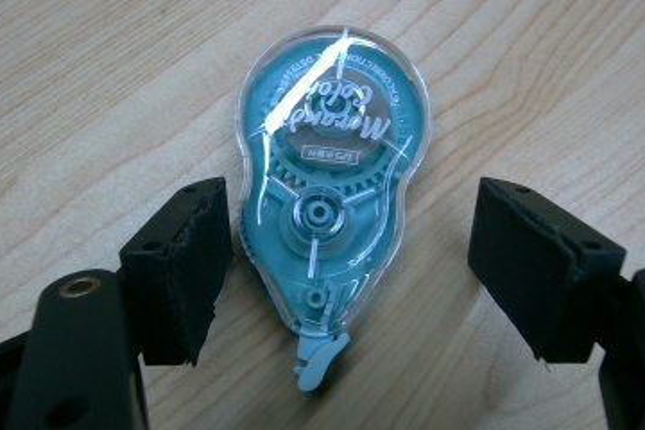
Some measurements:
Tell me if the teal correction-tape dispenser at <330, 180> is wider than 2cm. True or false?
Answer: true
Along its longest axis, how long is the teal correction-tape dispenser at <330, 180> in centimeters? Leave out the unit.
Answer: 8.0
